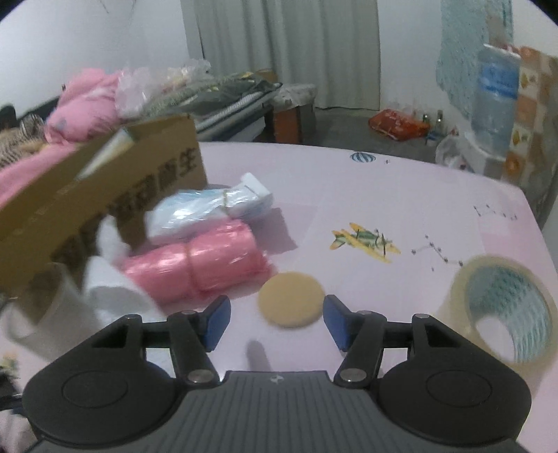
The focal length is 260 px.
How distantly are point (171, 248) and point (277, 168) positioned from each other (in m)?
0.233

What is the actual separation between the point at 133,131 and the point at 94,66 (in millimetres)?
2541

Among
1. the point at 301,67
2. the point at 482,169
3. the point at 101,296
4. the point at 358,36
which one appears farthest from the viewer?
the point at 301,67

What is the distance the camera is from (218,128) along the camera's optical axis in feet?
2.325

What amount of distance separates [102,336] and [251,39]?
308.3 cm

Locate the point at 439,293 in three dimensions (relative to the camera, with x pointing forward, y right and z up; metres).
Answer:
(0.183, 0.135, -0.046)

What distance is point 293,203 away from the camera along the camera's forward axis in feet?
0.991

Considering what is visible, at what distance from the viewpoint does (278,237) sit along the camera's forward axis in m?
0.260

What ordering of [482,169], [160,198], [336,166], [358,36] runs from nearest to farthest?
1. [160,198]
2. [336,166]
3. [482,169]
4. [358,36]

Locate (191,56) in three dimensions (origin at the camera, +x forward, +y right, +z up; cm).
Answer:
(229.9, -96.1, 204.9)

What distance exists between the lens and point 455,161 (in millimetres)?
1167

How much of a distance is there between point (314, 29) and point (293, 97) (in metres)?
1.448

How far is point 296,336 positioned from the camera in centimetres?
17.6

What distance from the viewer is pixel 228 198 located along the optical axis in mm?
225

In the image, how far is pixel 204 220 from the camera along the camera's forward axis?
21.8cm

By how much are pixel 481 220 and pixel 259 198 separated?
0.262 m

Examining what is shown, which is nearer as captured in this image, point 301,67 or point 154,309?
point 154,309

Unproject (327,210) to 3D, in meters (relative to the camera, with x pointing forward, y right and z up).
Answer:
(0.285, 0.055, 0.031)

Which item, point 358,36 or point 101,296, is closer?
point 101,296

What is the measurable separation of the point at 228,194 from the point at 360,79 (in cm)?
261.1

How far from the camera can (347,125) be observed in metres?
1.944

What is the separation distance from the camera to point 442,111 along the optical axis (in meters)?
1.635
